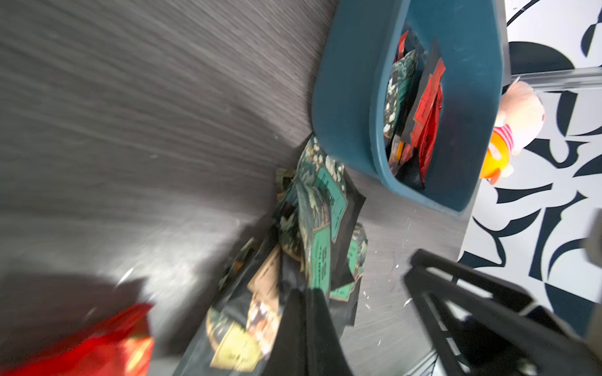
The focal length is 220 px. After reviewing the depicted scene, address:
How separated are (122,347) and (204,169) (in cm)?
7.9

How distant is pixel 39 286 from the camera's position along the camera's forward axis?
0.090 meters

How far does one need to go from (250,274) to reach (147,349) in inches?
2.15

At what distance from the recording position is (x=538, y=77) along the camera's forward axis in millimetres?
566

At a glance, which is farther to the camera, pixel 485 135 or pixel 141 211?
pixel 485 135

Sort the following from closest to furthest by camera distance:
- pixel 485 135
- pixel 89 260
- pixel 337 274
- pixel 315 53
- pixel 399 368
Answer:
1. pixel 89 260
2. pixel 315 53
3. pixel 337 274
4. pixel 485 135
5. pixel 399 368

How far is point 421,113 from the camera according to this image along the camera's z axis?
0.678 feet

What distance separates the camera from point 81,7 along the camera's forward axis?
7.9 centimetres

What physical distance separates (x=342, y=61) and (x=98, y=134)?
0.127 metres

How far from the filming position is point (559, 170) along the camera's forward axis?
0.546 metres

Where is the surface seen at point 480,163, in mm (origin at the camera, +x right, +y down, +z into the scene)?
(213, -28, 263)

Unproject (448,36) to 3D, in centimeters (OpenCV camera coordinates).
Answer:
(14.8, -14.3, 21.8)

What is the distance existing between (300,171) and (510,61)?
0.734 metres

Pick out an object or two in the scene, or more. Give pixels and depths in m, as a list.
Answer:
- beige label (235, 350): 0.137 m

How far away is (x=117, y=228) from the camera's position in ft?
0.334

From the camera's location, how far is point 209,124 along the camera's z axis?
11.7cm

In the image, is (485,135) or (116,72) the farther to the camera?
(485,135)

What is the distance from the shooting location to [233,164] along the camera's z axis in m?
0.131
